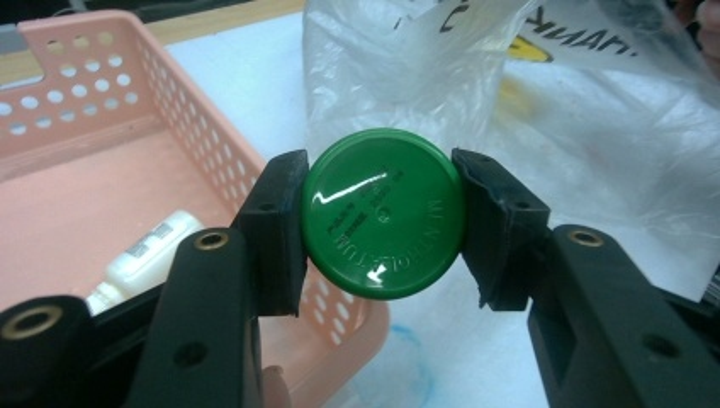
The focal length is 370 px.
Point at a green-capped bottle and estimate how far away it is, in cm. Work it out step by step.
Location: (382, 211)
Opposite edges: (382, 130), (382, 300)
Span in the image = 300 - 130 = 170 px
Actual span ≈ 3.7 cm
Distance from the camera = focal length * actual span / span in the image = 370 * 3.7 / 170 = 8.1 cm
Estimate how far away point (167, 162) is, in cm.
28.1
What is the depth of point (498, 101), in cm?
38.2
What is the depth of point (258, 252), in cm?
7.1
